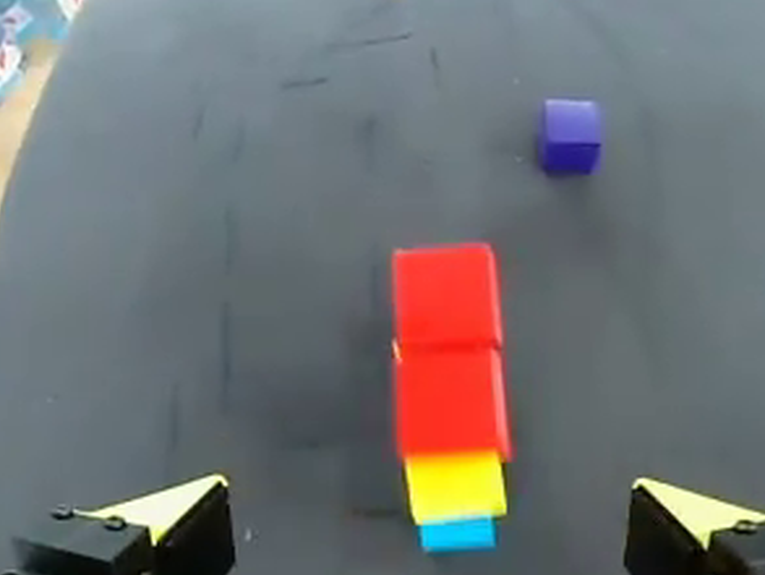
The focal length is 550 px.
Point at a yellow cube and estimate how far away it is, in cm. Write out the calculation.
Pixel: (450, 484)
Endpoints: (409, 489), (503, 484)
Size in the image = sqrt((503 - 409)^2 + (489 - 484)^2) = 94 px
Actual size: about 3.0 cm
Depth = focal length * actual size / size in the image = 550 * 3.0 / 94 = 17.6 cm
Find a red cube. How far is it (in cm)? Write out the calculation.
Pixel: (445, 294)
Endpoints: (396, 300), (498, 295)
Size in the image = sqrt((498 - 396)^2 + (300 - 295)^2) = 102 px
Actual size: about 3.0 cm
Depth = focal length * actual size / size in the image = 550 * 3.0 / 102 = 16.2 cm
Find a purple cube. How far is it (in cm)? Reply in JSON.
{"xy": [567, 142], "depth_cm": 28.6}
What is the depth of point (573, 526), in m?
0.240
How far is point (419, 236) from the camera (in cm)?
30.2
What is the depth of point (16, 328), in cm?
29.6
